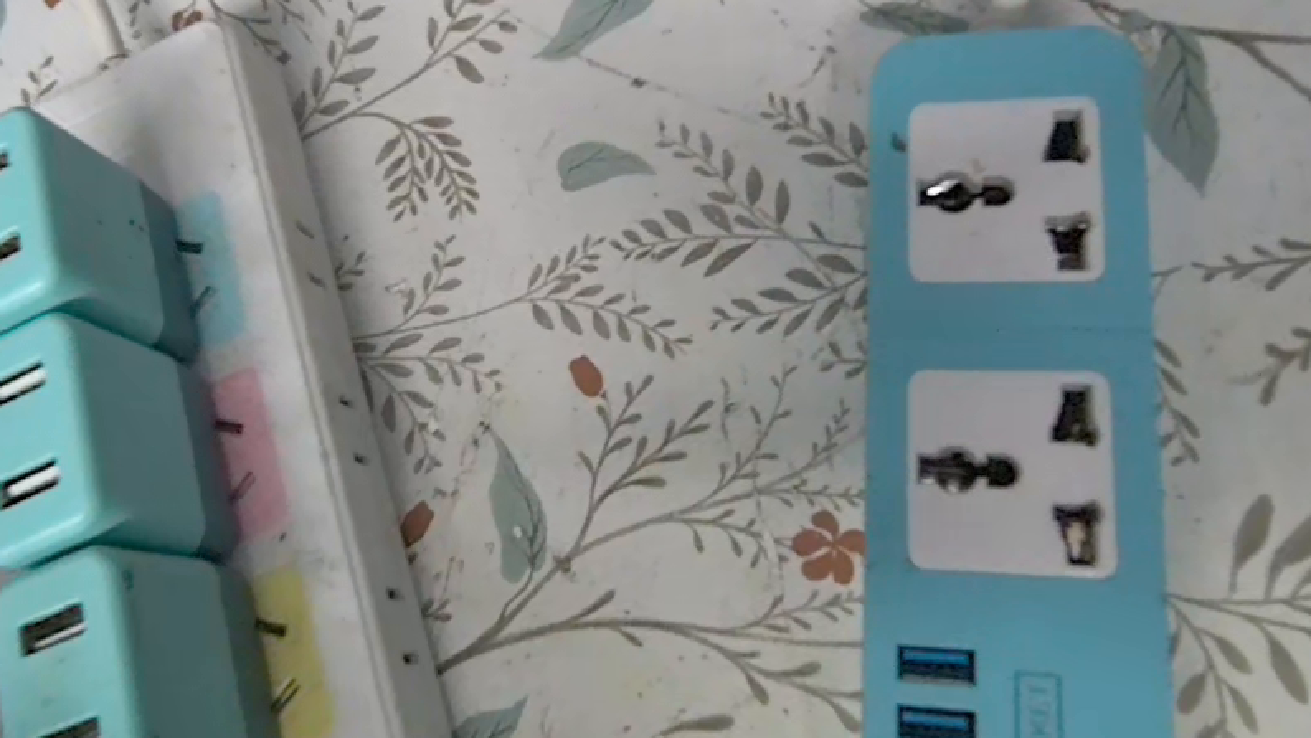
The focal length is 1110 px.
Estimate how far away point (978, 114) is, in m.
0.212
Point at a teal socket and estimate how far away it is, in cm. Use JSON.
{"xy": [132, 679], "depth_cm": 18.1}
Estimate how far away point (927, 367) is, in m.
0.204
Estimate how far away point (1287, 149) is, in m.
0.225
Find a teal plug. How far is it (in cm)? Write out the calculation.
Position in the image: (88, 425)
Edges: (89, 323), (102, 542)
Span in pixels = √((102 - 89)² + (542 - 323)²) = 219 px
Real span ≈ 3.9 cm
Depth = focal length · real span / span in pixels = 1110 · 3.9 / 219 = 19.8 cm
